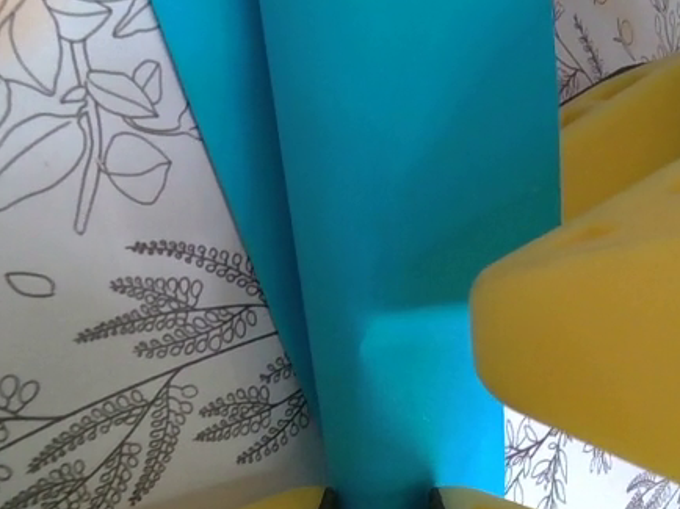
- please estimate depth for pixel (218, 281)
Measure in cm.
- Depth: 9.2 cm.
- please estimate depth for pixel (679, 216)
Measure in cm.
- Depth: 5.6 cm.
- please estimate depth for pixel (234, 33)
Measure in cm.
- Depth: 9.1 cm.
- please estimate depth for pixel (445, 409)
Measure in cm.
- Depth: 9.4 cm.
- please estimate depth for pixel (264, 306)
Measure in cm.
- Depth: 9.6 cm.
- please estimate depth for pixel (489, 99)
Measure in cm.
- Depth: 8.8 cm.
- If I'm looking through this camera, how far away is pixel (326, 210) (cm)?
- Maybe 8.6 cm.
